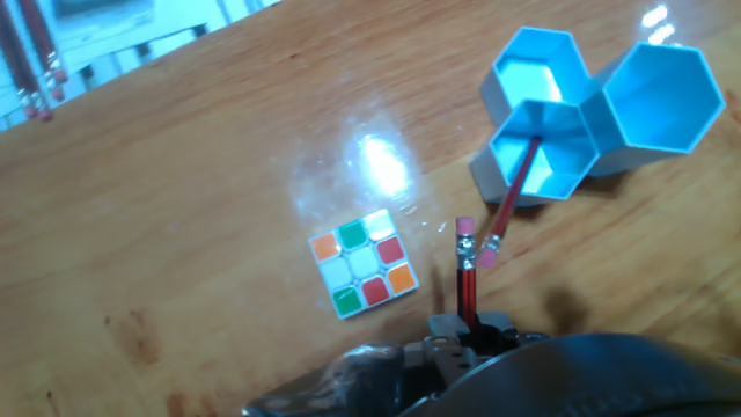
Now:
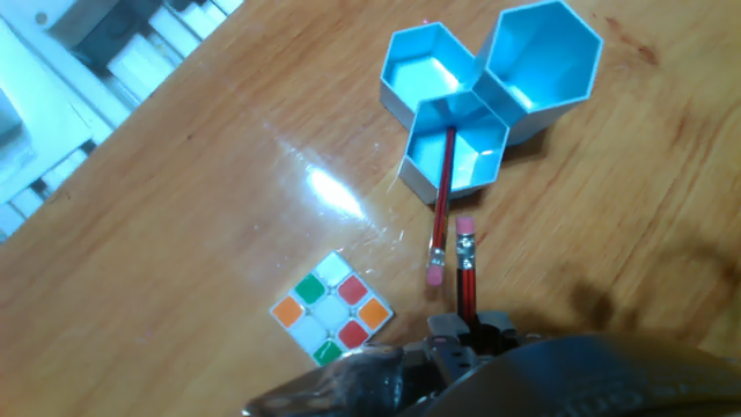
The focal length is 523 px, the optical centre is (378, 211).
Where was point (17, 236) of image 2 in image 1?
[107, 87]
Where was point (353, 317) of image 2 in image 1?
[381, 275]
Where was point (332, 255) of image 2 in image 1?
[383, 211]
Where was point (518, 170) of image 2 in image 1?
[583, 201]
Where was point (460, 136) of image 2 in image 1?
[542, 148]
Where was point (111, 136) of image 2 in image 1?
[224, 28]
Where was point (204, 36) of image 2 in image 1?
out of view
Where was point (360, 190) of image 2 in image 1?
[427, 164]
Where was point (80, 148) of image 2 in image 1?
[192, 29]
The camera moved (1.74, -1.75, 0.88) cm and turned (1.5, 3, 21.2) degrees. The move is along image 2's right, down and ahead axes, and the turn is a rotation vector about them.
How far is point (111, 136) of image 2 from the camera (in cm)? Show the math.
Same point in image 1: (224, 28)
Lens distortion: small
With the camera's turn undone = (224, 28) rotated by (-1.5, -3, -21.2) degrees = (141, 113)
Disparity in x = 141 - 111 = 30 px
Pixels from centre = 141 - 378 = -237 px
Depth = (focal length × move right - pixels from centre × move ahead) / disparity = (523 × 1.74 - (-237) × 0.88) / 30 = (910.02 - (-208.56)) / 30 = 1118.58 / 30 = 37.3 cm
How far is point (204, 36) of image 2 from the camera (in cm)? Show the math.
Same point in image 1: out of view, so can't triangulate
Estimated depth ≈ 38.9 cm
